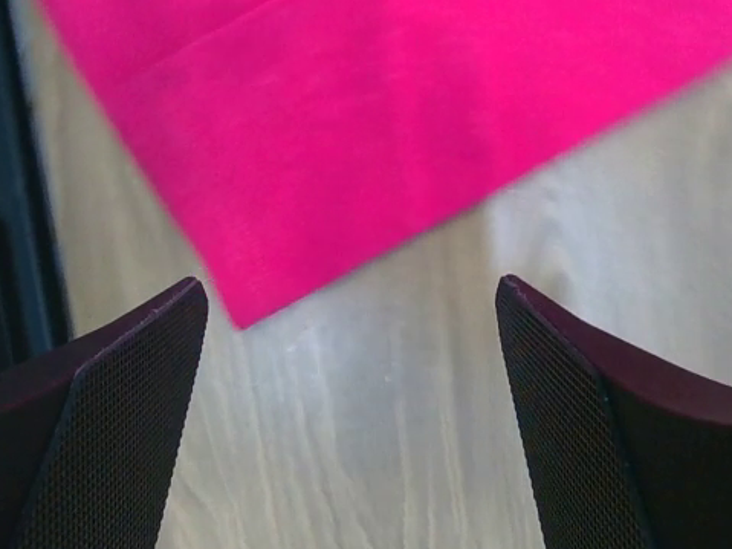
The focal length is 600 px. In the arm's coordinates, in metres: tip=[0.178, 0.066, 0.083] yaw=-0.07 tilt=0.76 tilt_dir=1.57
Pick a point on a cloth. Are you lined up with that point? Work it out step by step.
Cloth: at (333, 38)
Going straight down, the gripper lands at: (368, 241)
Error right in the picture ≈ -0.011 m
Error up in the picture ≈ 0.073 m
Picture right, in the arm's axes = (cos(yaw), sin(yaw)) = (cos(-0.07), sin(-0.07)) = (0.998, -0.070)
Picture up, in the arm's axes = (-sin(yaw), cos(yaw)) = (0.070, 0.998)
Move = error right · picture right + error up · picture up = -0.011 · (0.998, -0.070) + 0.073 · (0.070, 0.998) = (-0.006, 0.074) m
New position = tip + move = (0.178, 0.066) + (-0.006, 0.074) = (0.172, 0.140) m
Length of the move = √((-0.006)² + 0.074²) = 0.074 m
Lined up (within 0.02 m)? 0.074 ≥ 0.02, so no
